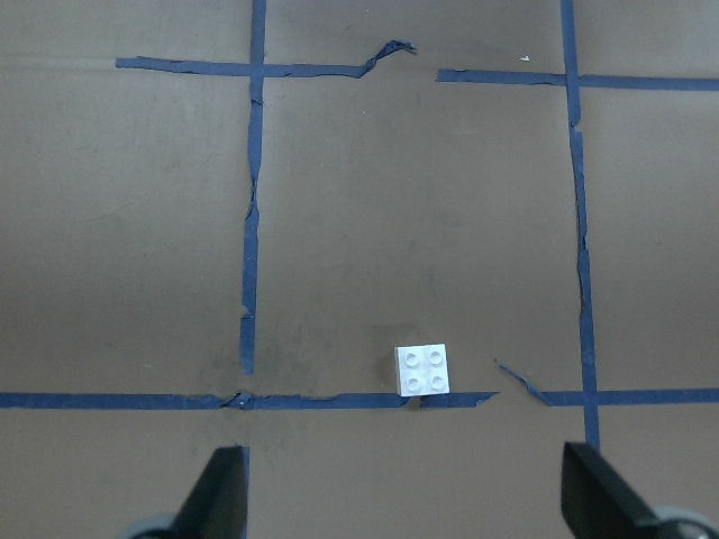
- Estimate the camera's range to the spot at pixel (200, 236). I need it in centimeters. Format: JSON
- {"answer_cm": 36.5}
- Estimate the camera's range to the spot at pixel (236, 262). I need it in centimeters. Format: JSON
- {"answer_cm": 36.4}
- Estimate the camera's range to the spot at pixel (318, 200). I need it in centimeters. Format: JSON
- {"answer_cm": 37.4}
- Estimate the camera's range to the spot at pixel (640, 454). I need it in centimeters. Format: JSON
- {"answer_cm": 36.2}
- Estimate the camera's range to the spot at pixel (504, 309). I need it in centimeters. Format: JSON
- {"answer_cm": 37.1}
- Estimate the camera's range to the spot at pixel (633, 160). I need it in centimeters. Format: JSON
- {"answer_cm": 39.3}
